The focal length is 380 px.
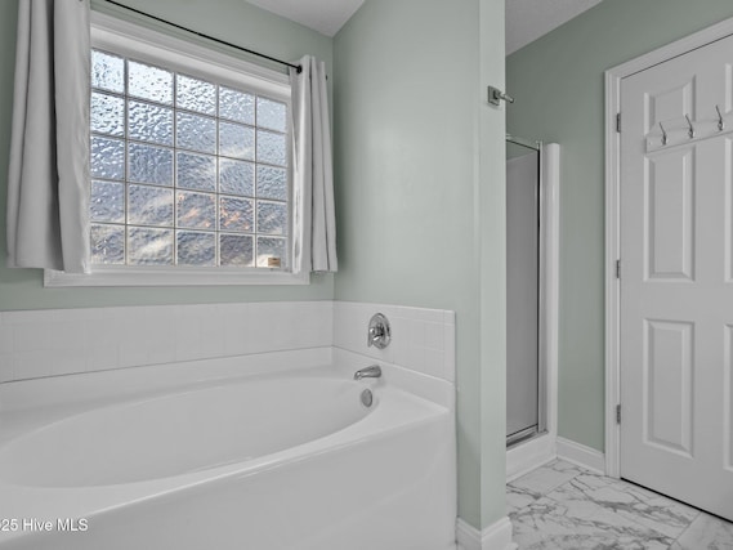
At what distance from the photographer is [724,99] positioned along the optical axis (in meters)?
1.58

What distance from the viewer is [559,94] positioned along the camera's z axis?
7.41 ft

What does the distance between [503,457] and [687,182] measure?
1503 millimetres

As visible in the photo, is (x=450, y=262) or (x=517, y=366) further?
(x=517, y=366)

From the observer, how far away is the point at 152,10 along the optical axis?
1.83 m

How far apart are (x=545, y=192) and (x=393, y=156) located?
1054 millimetres

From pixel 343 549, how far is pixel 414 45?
75.8 inches

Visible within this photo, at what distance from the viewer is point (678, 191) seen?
1731 mm

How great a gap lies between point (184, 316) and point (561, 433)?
2191 mm

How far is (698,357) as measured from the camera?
1656mm

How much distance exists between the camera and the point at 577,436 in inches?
83.9

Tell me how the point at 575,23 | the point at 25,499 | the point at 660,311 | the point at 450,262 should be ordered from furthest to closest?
1. the point at 575,23
2. the point at 660,311
3. the point at 450,262
4. the point at 25,499

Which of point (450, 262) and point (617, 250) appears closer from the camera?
point (450, 262)

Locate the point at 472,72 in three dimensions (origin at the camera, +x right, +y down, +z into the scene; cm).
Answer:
(40, -76, 142)

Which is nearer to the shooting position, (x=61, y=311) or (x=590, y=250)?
(x=61, y=311)

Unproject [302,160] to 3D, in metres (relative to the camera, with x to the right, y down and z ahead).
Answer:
(-0.34, -0.61, 2.07)

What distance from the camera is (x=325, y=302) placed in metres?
2.31

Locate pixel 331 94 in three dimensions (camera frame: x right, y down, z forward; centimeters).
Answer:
(-21, -109, 233)

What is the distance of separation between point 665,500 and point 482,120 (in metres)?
1.93

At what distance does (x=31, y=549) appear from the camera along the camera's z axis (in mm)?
774

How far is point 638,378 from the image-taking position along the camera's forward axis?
6.16 ft

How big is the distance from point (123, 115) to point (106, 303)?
89cm

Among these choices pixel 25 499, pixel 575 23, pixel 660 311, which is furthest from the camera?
pixel 575 23
